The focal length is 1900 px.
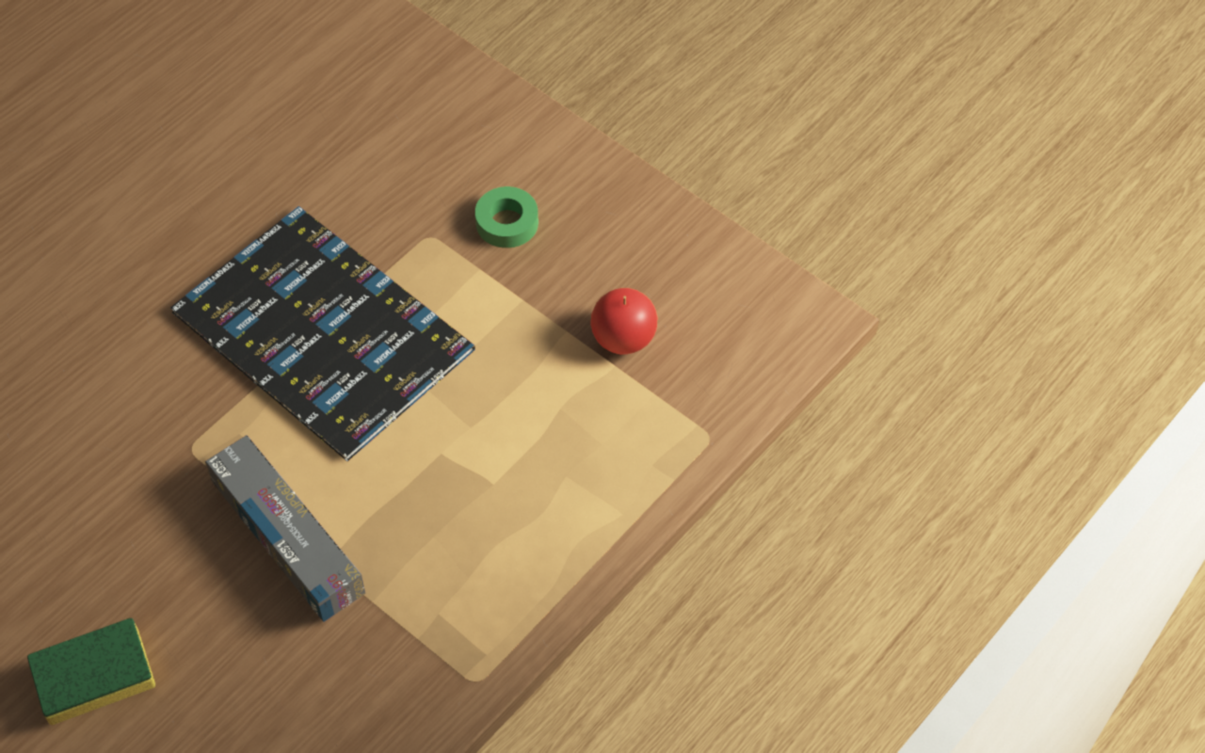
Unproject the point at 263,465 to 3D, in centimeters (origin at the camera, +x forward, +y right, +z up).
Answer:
(166.7, -29.7, -7.8)

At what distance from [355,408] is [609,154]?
38.4 centimetres

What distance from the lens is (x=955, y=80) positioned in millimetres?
3079

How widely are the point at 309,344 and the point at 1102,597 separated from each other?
0.872 metres

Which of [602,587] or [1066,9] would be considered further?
[1066,9]

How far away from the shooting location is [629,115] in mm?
3034

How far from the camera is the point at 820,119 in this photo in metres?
3.033

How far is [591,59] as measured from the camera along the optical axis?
3097mm

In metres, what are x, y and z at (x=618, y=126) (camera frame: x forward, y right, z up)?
(3.022, 0.025, 0.397)

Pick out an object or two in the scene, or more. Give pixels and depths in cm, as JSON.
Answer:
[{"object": "sponge", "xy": [90, 671], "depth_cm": 157.6}]

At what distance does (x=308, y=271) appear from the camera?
1815 mm

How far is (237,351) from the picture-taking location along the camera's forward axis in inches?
69.50

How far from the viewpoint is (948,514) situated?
2.649 m

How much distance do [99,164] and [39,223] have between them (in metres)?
0.088

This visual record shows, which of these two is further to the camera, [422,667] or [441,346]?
[441,346]

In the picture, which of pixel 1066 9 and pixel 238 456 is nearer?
pixel 238 456

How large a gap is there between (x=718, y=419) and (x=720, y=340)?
87mm

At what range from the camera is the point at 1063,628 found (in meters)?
1.049
